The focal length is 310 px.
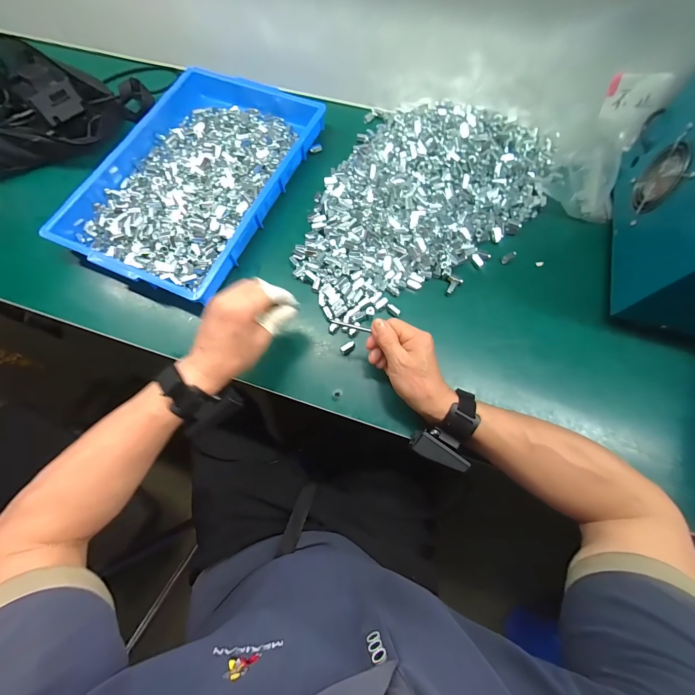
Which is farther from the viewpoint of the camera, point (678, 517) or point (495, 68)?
point (495, 68)

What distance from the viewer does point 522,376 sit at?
44.4cm

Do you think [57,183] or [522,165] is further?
[57,183]

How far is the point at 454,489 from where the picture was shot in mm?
1012

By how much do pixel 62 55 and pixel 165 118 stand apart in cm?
26.8

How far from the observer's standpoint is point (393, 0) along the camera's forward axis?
0.515 m

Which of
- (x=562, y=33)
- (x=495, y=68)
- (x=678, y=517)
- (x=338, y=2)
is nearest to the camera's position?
(x=678, y=517)

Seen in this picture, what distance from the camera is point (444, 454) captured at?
1.213 ft

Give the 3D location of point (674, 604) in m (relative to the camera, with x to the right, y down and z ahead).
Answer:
(0.248, 0.195, 0.235)

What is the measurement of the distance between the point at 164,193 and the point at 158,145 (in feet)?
0.465

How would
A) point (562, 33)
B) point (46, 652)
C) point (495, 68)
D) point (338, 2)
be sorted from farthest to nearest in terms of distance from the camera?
point (338, 2) → point (495, 68) → point (562, 33) → point (46, 652)

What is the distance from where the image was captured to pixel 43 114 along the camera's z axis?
52.4 centimetres

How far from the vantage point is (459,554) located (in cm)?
97.7

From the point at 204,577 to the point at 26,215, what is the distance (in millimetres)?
767

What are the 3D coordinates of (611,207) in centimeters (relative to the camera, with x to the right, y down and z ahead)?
(43.0, -22.8, 50.4)

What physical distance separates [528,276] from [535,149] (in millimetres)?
227

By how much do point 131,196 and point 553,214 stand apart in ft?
2.273

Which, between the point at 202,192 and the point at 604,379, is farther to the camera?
the point at 202,192

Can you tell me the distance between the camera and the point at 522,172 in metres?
0.521

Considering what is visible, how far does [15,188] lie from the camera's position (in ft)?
1.911

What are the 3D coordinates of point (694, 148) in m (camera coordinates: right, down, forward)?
(0.422, -0.242, 0.376)

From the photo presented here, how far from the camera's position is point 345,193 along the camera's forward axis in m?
0.499

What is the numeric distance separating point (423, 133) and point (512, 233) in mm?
214
